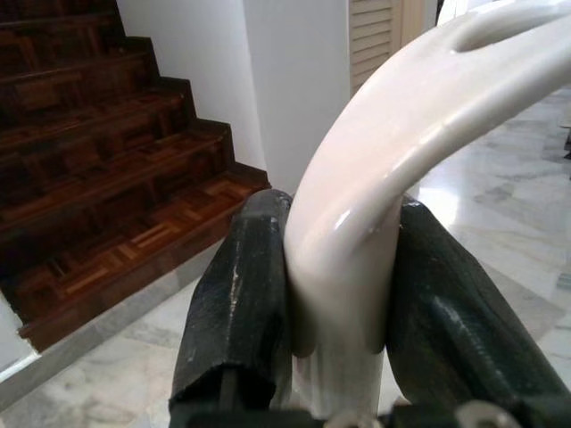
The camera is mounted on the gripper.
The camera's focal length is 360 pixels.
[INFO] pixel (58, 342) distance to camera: 96.3 centimeters
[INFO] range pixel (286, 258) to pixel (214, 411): 3.2 centimeters
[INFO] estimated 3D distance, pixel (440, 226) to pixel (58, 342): 115.6 centimeters
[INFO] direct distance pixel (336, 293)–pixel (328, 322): 0.7 centimeters
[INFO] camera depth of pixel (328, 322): 6.5 centimeters
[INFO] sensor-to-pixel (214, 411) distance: 6.6 centimeters
